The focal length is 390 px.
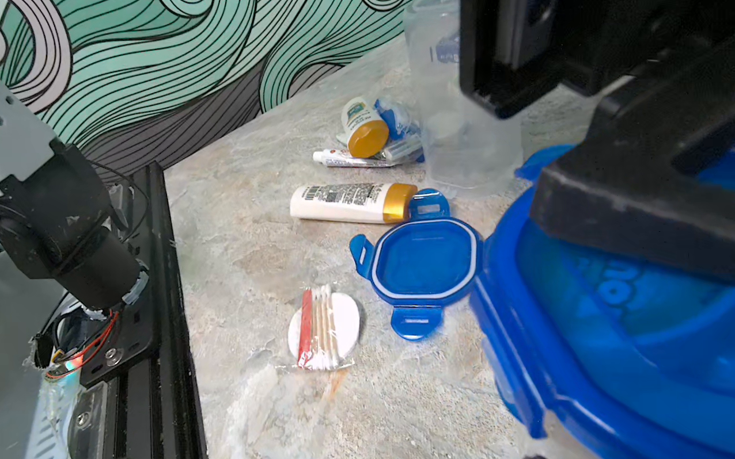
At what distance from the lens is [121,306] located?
0.345m

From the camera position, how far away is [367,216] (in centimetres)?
34.6

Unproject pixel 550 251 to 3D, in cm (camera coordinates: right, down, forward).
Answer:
(4.7, 0.6, 10.9)

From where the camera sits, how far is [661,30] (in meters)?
0.098

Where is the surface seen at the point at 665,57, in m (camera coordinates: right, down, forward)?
(0.068, -0.037, 0.103)

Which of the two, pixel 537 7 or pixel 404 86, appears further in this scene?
pixel 404 86

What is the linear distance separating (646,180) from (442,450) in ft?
0.575

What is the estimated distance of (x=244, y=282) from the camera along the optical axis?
0.349m

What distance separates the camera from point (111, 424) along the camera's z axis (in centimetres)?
26.7

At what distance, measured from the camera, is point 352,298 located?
0.995 ft

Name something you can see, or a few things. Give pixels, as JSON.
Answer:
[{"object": "empty clear tub", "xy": [460, 114]}]

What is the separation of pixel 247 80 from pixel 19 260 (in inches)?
17.52

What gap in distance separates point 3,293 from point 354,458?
531 millimetres

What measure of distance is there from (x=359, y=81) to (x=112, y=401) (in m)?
0.500

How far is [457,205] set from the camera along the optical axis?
0.350m

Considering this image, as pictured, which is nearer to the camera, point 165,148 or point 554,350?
point 554,350

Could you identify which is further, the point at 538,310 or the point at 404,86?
the point at 404,86

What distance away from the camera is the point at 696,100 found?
94mm
